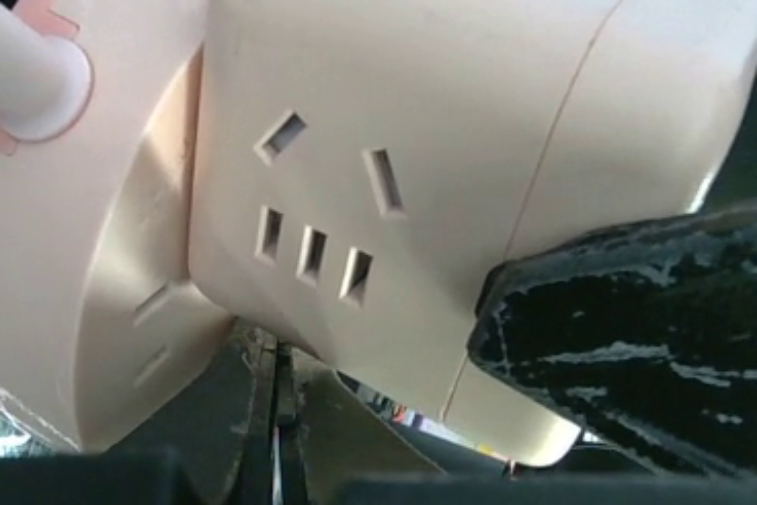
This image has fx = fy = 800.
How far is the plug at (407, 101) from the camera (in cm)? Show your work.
Real size: about 5.2 cm
Edge pixels: (210, 3), (641, 218)
Size in the image = sqrt((641 - 210)^2 + (218 - 3)^2) = 482 px
Depth = focal length * real size / size in the image = 800 * 5.2 / 482 = 8.6 cm
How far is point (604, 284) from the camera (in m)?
0.07
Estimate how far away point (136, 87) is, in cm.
10.0
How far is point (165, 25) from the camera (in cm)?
10.2
